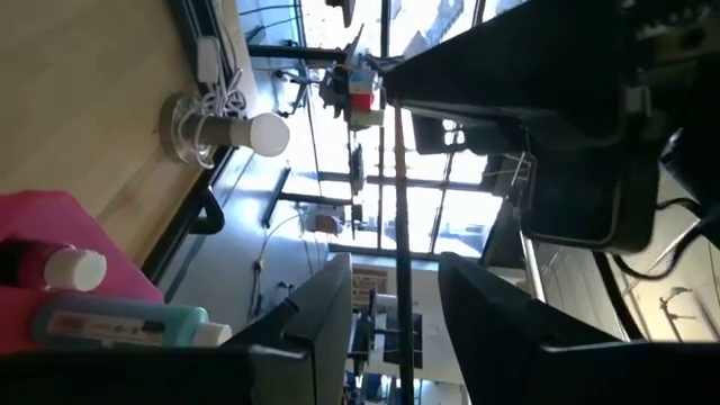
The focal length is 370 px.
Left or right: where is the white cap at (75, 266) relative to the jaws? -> Left.
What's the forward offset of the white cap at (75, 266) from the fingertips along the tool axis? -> Approximately 10.8 cm.
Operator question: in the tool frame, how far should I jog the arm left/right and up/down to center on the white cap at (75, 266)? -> Left 20.0 cm, then down 6.5 cm.
